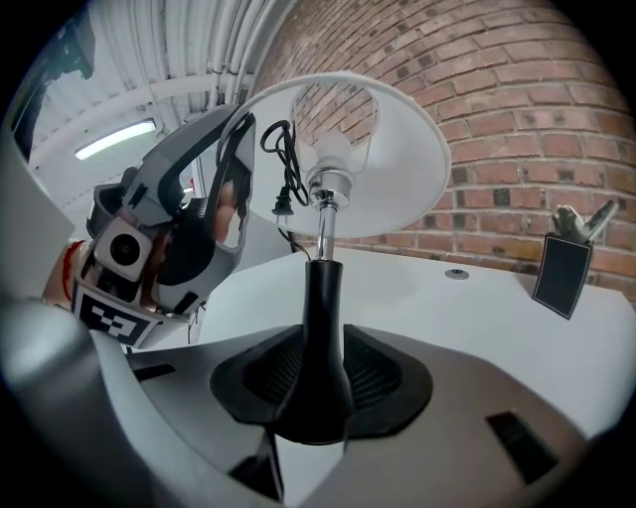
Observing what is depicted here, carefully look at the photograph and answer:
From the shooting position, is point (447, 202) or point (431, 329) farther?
point (447, 202)

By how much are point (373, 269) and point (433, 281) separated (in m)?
0.174

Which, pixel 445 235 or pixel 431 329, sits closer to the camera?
pixel 431 329

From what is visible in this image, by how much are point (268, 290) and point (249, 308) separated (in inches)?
3.68

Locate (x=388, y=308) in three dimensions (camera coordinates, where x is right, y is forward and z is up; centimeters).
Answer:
(12.8, 25.7, -10.5)

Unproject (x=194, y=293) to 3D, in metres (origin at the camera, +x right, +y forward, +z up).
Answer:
(-0.072, 0.071, -0.024)

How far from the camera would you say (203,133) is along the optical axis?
6.5cm

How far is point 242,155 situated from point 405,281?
37.9 centimetres

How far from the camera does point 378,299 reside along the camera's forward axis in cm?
29.1

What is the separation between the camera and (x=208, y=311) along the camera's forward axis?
368 millimetres

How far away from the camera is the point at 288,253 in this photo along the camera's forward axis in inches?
44.68

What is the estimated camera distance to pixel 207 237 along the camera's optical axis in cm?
6.8

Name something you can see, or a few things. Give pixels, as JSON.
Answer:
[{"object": "black stem", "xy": [321, 326]}, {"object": "chrome socket", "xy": [327, 181]}]

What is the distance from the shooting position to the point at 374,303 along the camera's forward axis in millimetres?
283

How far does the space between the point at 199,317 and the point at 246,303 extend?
206.0 centimetres

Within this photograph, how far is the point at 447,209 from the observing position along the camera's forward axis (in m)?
0.323

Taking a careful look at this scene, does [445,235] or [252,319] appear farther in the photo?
[445,235]

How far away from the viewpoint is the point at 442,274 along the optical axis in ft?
0.995
